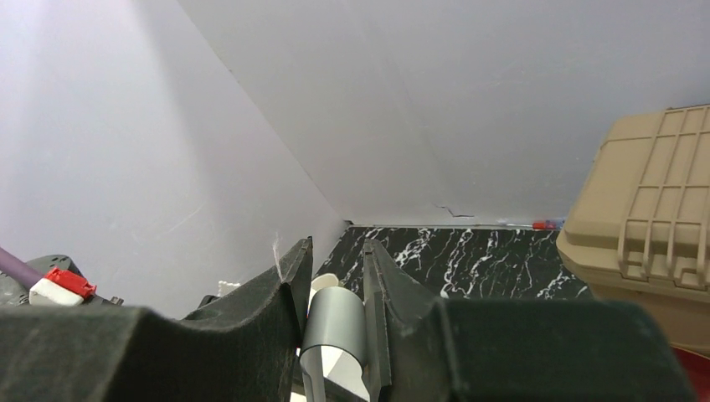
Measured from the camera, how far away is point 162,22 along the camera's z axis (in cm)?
77.4

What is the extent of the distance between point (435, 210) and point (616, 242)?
1.665ft

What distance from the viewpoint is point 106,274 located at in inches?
26.97

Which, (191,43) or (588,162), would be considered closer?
(588,162)

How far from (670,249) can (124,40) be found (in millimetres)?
922

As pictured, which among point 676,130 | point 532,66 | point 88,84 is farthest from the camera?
point 88,84

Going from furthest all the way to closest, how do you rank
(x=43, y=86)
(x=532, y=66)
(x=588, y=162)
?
(x=43, y=86), (x=588, y=162), (x=532, y=66)

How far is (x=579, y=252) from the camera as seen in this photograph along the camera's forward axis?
37.8 centimetres

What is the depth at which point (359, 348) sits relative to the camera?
10.9cm

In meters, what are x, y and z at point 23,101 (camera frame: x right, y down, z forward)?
(-0.567, -0.176, 0.614)

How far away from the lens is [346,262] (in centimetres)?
93.0

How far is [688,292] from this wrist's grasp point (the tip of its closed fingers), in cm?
35.0

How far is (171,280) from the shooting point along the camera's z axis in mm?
765

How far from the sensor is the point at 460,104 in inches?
24.92

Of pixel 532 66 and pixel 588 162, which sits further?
pixel 588 162

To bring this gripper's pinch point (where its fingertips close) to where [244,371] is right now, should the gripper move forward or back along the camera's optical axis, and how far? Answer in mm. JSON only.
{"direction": "back", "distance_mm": 91}

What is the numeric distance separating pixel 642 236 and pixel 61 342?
0.416 m

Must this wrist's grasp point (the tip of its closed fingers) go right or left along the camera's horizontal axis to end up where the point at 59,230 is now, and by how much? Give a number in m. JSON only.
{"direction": "left", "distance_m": 0.520}

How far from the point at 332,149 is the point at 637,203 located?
0.661m

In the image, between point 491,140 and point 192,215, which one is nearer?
point 491,140

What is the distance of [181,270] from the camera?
78.0cm

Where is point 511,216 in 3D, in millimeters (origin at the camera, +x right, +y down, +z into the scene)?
(315, 24, 734)

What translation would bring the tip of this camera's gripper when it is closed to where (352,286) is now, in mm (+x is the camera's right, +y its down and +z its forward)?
(-1, 172, 693)

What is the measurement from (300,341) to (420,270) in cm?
67.7

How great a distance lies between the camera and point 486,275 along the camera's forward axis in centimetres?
66.4

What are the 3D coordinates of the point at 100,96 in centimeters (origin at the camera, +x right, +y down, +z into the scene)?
(-49.2, -20.8, 69.0)

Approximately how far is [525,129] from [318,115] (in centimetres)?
45.3
